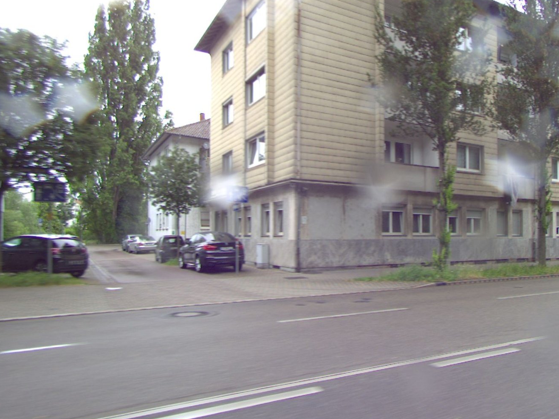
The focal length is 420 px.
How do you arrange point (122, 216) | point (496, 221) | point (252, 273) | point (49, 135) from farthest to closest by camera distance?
point (122, 216), point (496, 221), point (252, 273), point (49, 135)

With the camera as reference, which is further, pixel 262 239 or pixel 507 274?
pixel 262 239

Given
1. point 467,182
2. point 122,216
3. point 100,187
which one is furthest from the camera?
point 122,216

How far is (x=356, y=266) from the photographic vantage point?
17.4m

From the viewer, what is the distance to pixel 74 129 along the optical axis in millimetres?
14829

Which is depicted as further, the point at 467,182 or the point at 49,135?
the point at 467,182

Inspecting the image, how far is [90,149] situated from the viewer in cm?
1382

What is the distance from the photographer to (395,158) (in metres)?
21.9

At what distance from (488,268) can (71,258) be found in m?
15.4

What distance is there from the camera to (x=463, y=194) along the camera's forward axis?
2080cm

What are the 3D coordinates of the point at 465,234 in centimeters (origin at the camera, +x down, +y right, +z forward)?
(123, 952, 2079)

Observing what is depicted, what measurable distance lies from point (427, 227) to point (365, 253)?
4184 mm

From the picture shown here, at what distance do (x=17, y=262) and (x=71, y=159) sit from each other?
4.64 meters

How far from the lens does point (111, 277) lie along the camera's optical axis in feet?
48.5

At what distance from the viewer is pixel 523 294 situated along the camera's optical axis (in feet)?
32.3

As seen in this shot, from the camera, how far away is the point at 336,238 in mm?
17266

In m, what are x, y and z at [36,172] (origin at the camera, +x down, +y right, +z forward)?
(-1.07, -7.39, 13.34)

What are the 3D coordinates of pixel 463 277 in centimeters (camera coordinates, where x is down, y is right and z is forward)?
(220, 620, 1366)

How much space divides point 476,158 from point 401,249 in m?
6.76

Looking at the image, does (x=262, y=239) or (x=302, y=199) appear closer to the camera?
(x=302, y=199)

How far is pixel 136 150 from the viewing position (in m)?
57.0

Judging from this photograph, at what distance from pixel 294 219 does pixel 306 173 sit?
6.05ft

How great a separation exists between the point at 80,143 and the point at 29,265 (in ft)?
15.2
